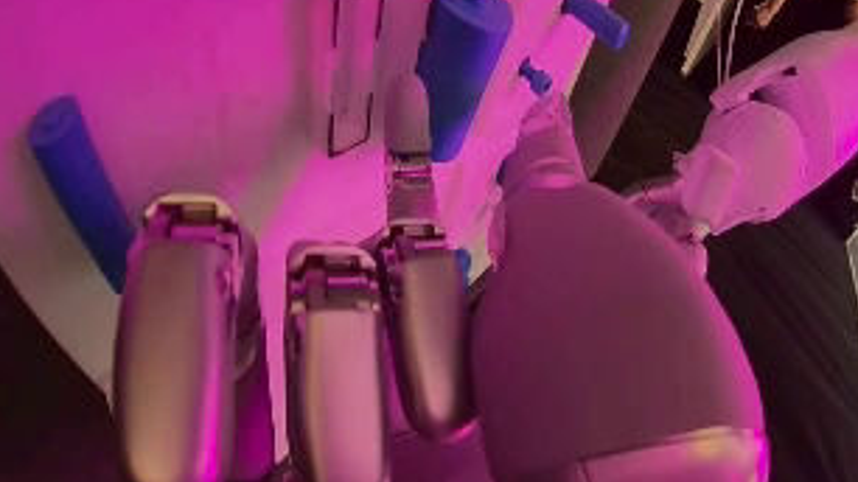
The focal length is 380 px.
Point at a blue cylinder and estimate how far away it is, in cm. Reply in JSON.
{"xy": [469, 23], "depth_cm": 12.4}
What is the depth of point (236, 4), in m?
0.087
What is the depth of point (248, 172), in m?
0.120
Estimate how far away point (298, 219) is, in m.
0.155
